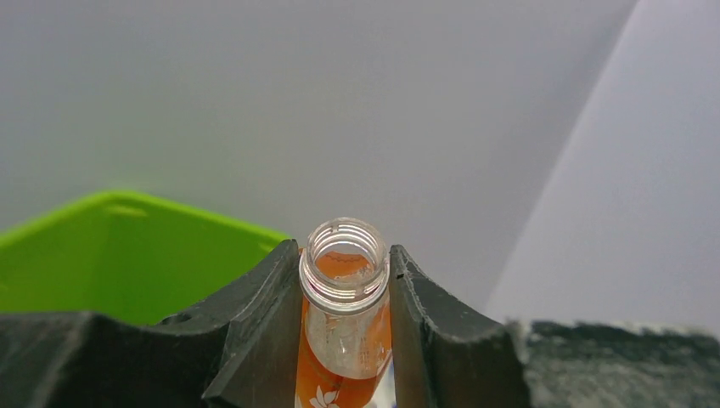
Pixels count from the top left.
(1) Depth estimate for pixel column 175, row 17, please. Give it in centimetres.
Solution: 46 cm.
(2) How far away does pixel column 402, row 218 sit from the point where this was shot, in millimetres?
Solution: 769 mm.
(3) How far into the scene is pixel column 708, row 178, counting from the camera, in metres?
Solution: 0.63 m.
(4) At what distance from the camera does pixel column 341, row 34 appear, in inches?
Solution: 21 in.
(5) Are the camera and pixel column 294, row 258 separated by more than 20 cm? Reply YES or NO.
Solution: NO.
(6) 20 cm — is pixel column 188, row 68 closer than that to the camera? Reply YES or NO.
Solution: NO.
